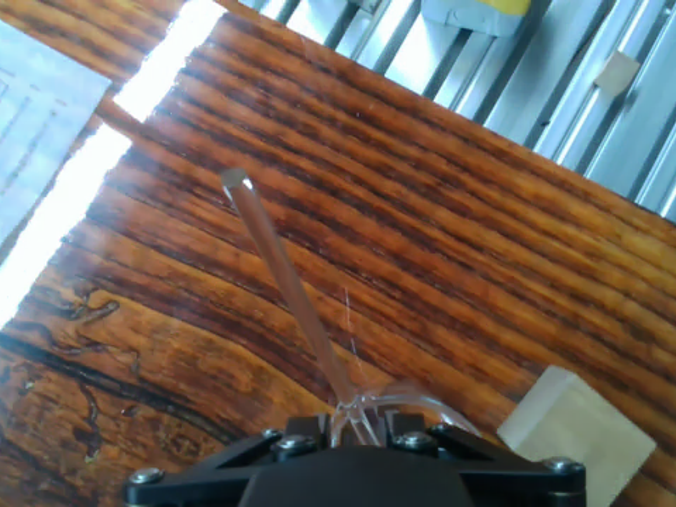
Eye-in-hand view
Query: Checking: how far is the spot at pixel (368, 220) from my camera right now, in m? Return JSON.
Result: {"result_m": 0.433}
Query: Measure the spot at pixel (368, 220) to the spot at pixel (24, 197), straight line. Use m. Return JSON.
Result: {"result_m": 0.235}
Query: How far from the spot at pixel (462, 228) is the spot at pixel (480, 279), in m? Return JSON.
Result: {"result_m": 0.036}
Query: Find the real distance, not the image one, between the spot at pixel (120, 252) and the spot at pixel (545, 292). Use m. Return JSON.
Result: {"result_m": 0.288}
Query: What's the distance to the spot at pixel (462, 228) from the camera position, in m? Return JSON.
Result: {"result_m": 0.429}
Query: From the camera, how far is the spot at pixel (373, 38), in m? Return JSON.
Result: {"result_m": 0.449}
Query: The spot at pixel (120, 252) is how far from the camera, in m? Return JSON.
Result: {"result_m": 0.439}
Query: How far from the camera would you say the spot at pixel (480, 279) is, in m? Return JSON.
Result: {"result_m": 0.425}
